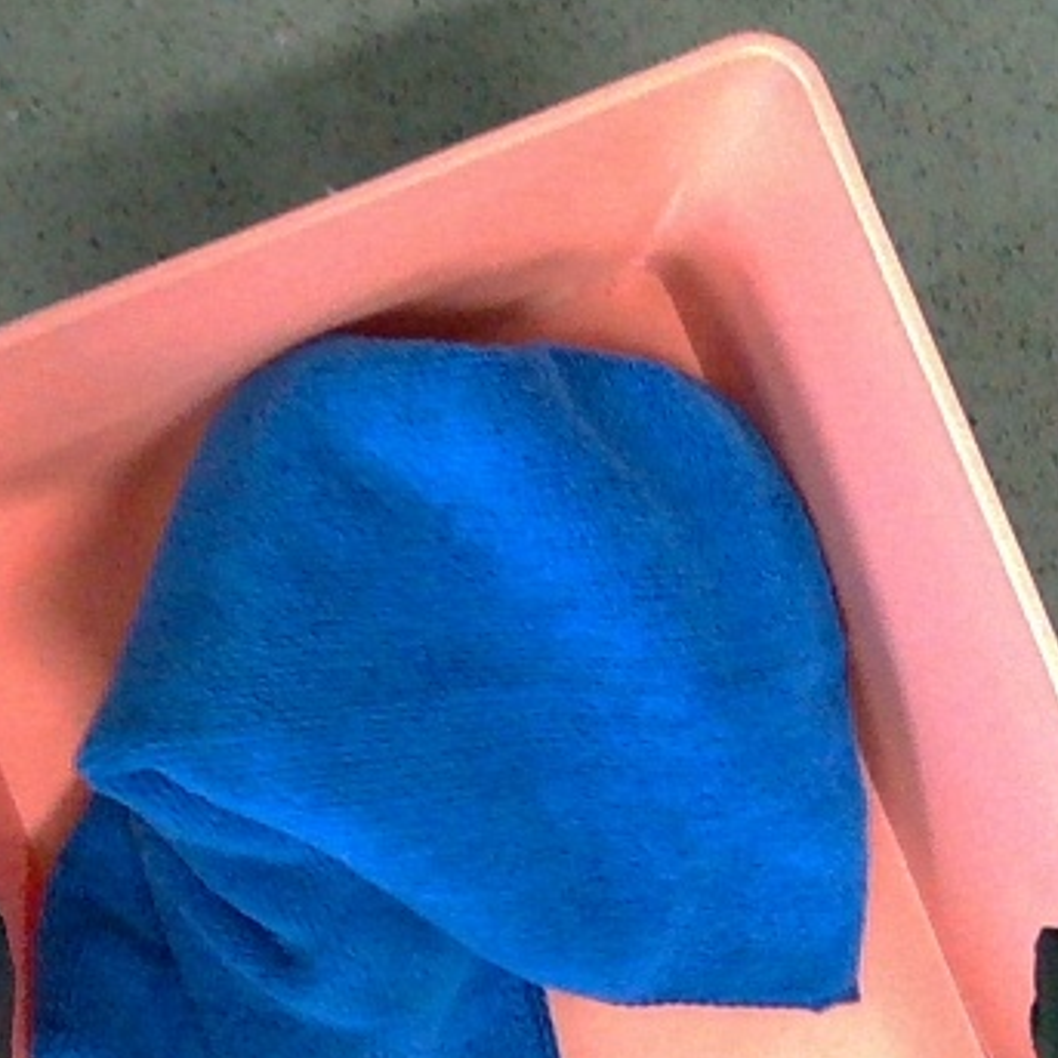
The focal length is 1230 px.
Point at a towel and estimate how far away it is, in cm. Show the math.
Location: (479, 797)
Opposite edges: (87, 774), (867, 809)
Apparent span = sqrt((867 - 87)^2 + (809 - 774)^2) = 781 px
True span ≈ 18.6 cm
Distance = focal length * true span / apparent span = 1230 * 18.6 / 781 = 29.3 cm
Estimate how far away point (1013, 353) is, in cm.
34.1
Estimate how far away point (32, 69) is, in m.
0.342
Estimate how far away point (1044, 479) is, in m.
0.338
